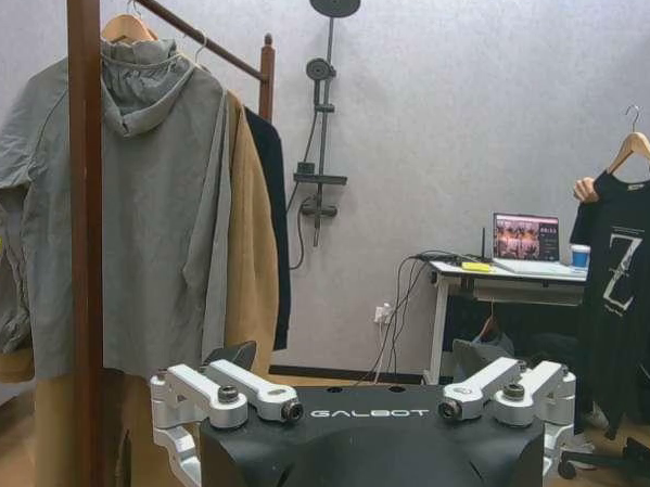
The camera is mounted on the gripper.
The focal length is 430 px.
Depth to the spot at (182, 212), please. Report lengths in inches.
I'd estimate 34.0 inches.
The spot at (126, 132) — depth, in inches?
Maybe 32.4 inches.
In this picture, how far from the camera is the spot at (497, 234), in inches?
Looks like 83.6 inches.
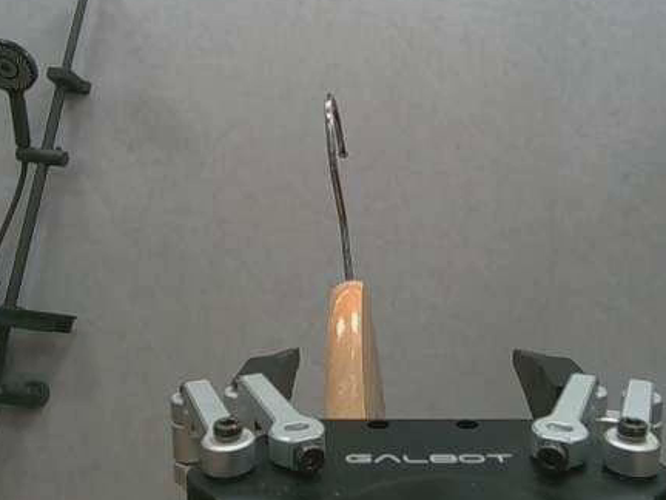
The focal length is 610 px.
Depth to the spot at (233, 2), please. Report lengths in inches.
I'd estimate 60.1 inches.
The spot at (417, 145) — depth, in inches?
Maybe 56.8 inches.
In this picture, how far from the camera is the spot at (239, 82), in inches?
Looks like 58.8 inches.
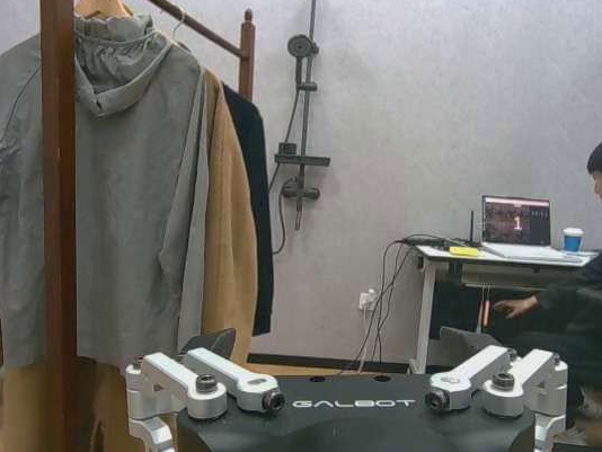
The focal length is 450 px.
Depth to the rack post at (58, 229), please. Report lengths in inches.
I'd estimate 31.8 inches.
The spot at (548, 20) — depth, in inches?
Maybe 87.2 inches.
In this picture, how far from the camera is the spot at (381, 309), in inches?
Looks like 93.0 inches.
